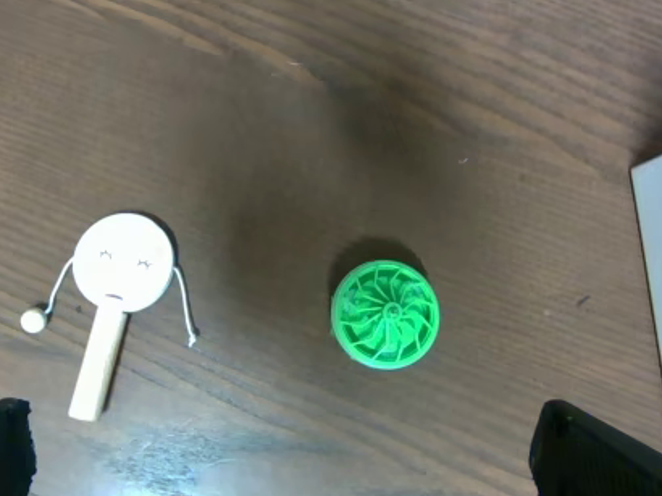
Question: Distance from the end of the fingers to the white rattle near <126, 267>, please.
A: 6 centimeters B: 19 centimeters C: 4 centimeters D: 11 centimeters
Answer: B

Question: I need to line up with the green ribbed disc near <385, 299>. How far sideways?
A: 5 centimeters to the left B: 5 centimeters to the right
Answer: B

Question: Is the green ribbed disc near <385, 299> still farther away than 19 centimeters along the line the tool tip is pointing?
A: Yes B: No
Answer: B

